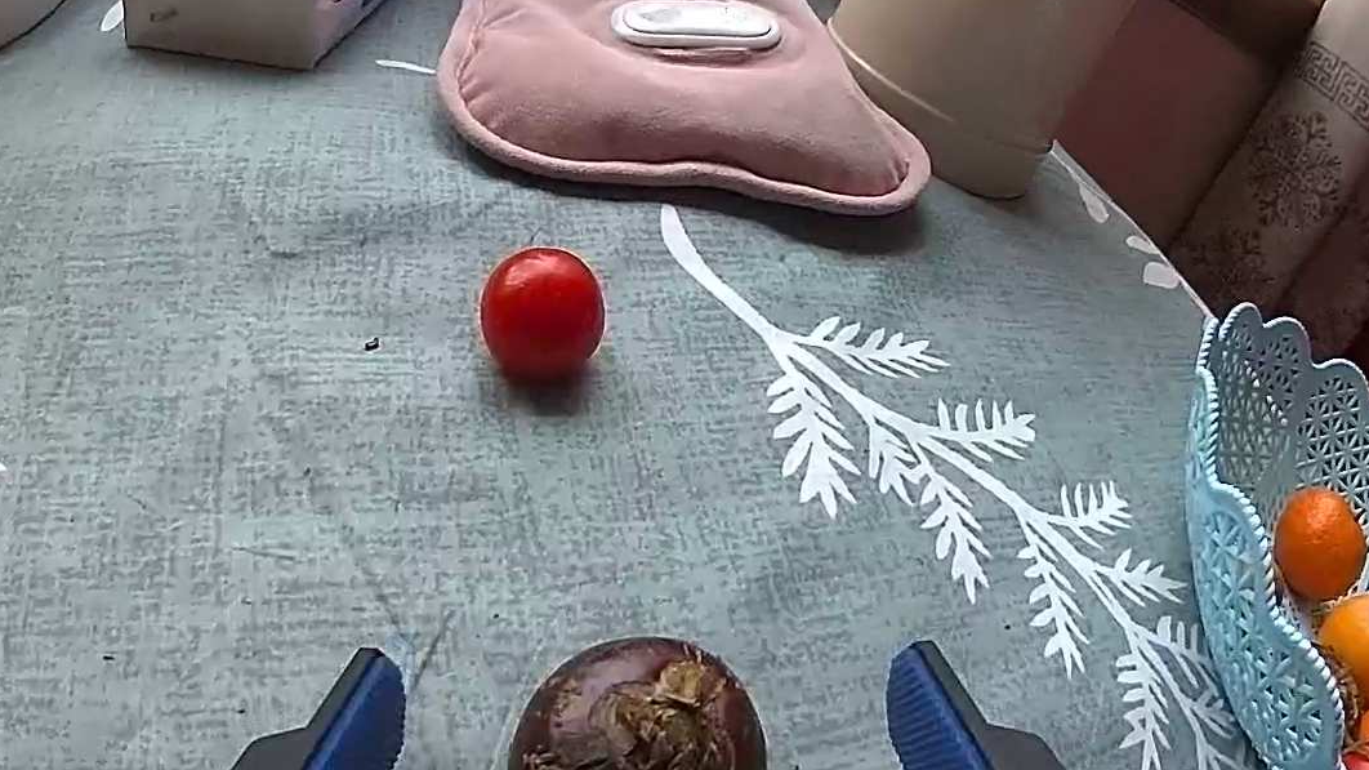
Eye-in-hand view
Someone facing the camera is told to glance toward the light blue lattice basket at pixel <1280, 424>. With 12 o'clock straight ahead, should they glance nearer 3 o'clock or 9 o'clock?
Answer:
9 o'clock.
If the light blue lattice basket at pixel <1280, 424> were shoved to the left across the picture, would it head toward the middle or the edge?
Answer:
The middle.
